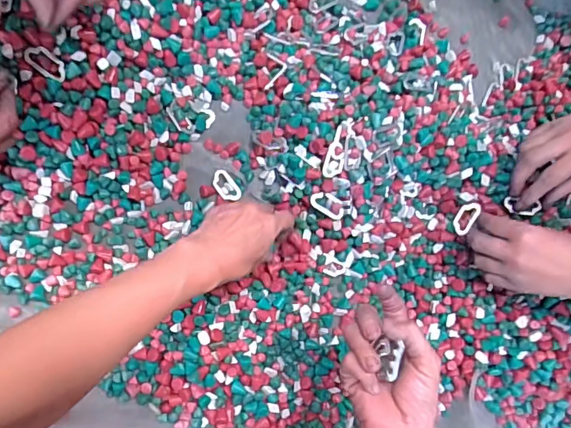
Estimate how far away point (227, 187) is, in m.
0.516
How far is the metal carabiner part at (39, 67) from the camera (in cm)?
43.8
